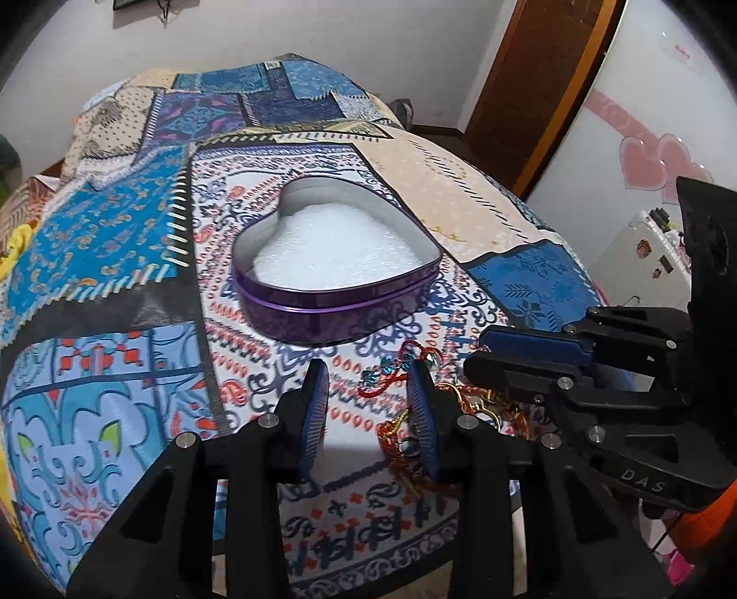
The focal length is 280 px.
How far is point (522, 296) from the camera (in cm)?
17.4
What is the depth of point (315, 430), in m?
0.09
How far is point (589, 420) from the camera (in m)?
0.07
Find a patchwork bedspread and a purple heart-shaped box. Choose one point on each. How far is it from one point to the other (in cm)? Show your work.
Patchwork bedspread: at (129, 344), depth ≈ 10.6 cm
Purple heart-shaped box: at (349, 313), depth ≈ 12.1 cm
Offset in the image plane ≈ 11.8 cm
Depth offset = 12.1 - 10.6 = 1.5 cm
Straight-line distance = sqrt(offset in the image plane^2 + depth offset^2) = sqrt(11.8^2 + 1.5^2) = 11.9 cm
